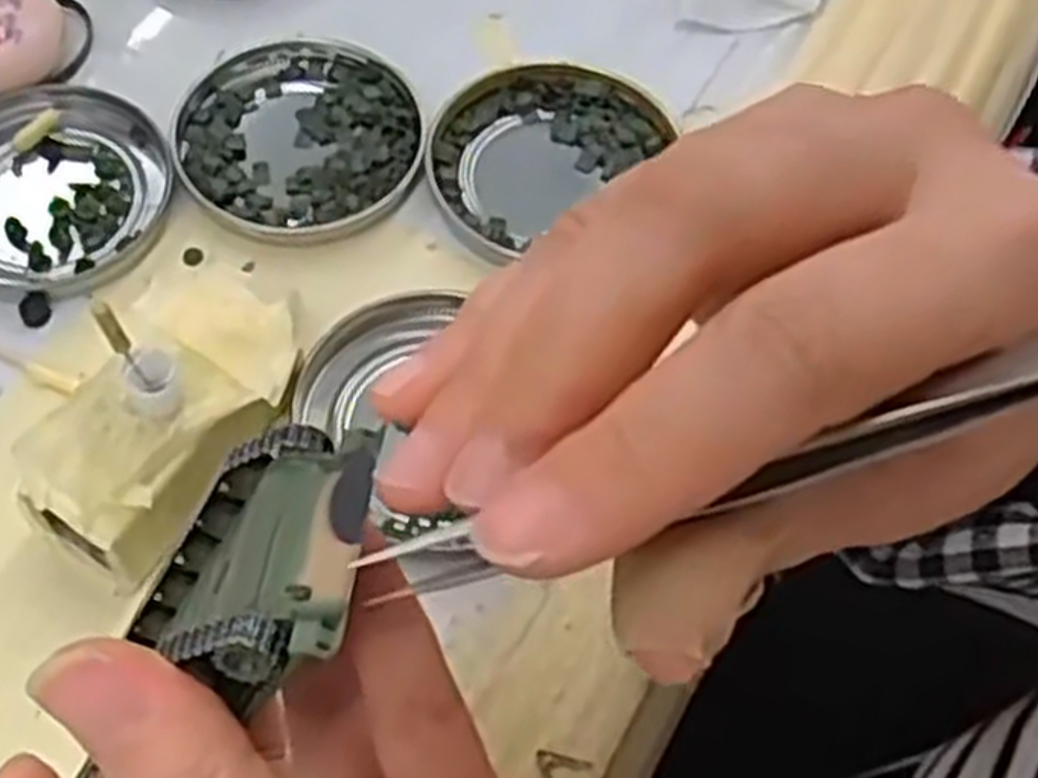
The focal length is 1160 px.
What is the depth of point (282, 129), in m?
0.37
